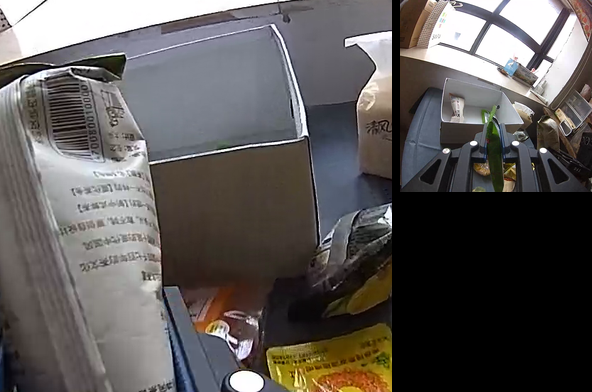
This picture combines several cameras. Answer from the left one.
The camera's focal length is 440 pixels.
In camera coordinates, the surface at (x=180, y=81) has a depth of 444 mm.
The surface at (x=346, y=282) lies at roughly 255 mm from the camera.
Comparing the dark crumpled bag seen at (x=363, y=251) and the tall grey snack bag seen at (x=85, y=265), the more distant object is the dark crumpled bag.
